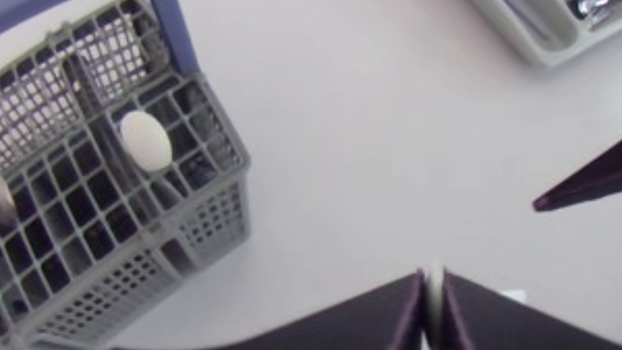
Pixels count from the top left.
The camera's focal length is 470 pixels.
What's the range from the camera to the basket at (x=59, y=199)?

Roughly 212 millimeters.

How long would a straight line from the basket at (x=59, y=199) to the spoon at (x=144, y=139) be?

Roughly 58 millimeters.

The spot at pixel (x=455, y=143) is it farther from camera than the spot at pixel (x=98, y=44)? (yes/no)

Yes.

Measured from the camera, is the spoon at (x=144, y=139) farther than the spot at pixel (x=90, y=44)? (yes/no)

No.

Which one's nearer, the spot at pixel (x=523, y=319) or the spot at pixel (x=152, y=297)?

The spot at pixel (x=523, y=319).

How far does the camera sit from the spot at pixel (x=459, y=69)?

Roughly 417 millimeters.

Give me the depth of the spot at pixel (x=139, y=214).

Roughly 219 millimeters.

Roughly how far is the spot at pixel (x=459, y=69) from the spot at pixel (x=523, y=319) in the actual scene?

Roughly 388 millimeters.

